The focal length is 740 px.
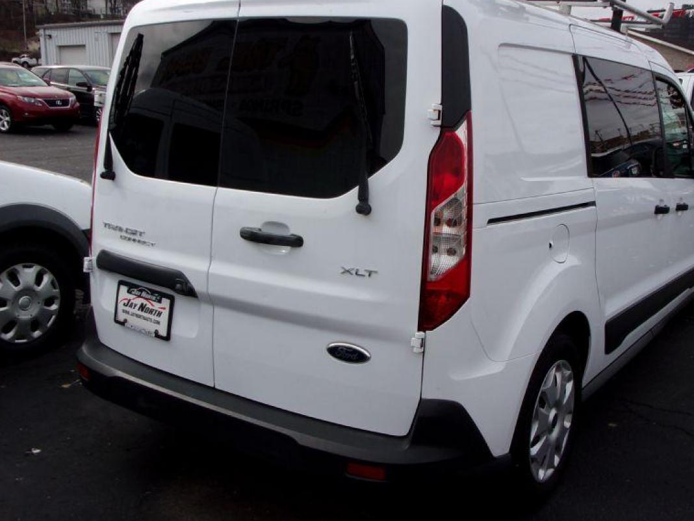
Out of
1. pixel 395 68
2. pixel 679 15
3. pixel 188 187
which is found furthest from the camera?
pixel 679 15

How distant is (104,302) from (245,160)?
1030 mm

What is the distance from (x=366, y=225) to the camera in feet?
7.97

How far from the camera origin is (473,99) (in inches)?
95.8

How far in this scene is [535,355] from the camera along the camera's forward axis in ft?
9.03

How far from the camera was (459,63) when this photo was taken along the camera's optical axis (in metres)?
2.39

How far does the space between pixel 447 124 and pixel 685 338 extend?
3872 millimetres

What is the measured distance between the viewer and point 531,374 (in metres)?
2.78

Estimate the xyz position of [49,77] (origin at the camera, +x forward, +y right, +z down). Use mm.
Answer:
(22748, -8965, -5523)

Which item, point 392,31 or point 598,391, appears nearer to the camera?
point 392,31

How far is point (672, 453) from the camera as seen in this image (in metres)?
3.66

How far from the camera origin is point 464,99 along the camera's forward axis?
2.40 m

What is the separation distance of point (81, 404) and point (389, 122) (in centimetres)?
260

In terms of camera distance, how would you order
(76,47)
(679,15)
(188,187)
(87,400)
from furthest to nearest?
(76,47), (679,15), (87,400), (188,187)

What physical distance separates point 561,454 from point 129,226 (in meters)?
2.08

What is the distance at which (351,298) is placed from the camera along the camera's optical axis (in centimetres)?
247

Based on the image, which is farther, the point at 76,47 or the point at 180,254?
the point at 76,47

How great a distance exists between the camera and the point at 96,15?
79.0 metres

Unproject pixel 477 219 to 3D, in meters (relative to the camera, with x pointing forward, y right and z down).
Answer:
(2.43, 0.43, -0.14)

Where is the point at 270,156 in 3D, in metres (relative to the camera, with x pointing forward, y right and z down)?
(2.64, -0.27, -0.37)

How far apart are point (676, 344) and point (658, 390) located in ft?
3.20

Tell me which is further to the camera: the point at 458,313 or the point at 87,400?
the point at 87,400

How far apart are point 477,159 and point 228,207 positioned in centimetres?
92
